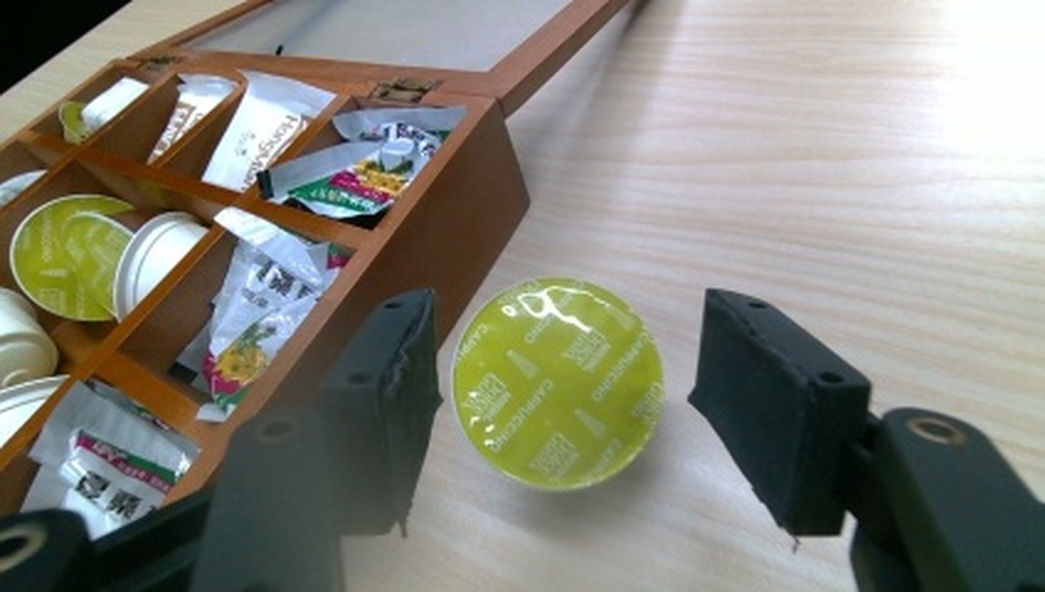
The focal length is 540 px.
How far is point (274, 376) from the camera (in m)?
0.136
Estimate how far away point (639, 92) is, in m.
0.246
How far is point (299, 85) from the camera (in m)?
0.216
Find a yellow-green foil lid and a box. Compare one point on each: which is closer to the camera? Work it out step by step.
Yellow-green foil lid: at (558, 381), depth ≈ 13.3 cm
Box: at (457, 230), depth ≈ 18.2 cm
Compare the depths: 13.3 < 18.2
Answer: yellow-green foil lid
